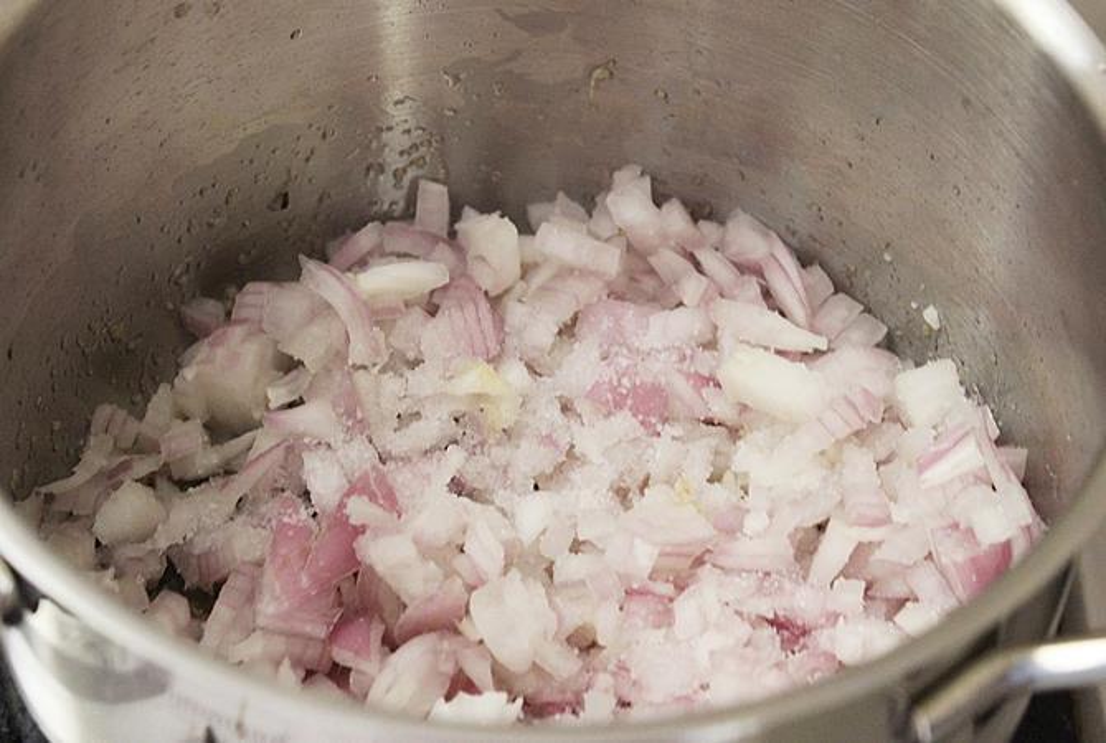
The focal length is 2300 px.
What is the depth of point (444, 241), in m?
0.402
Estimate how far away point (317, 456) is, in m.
0.368
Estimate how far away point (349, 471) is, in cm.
36.7
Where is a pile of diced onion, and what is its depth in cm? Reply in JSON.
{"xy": [542, 473], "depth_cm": 37.1}
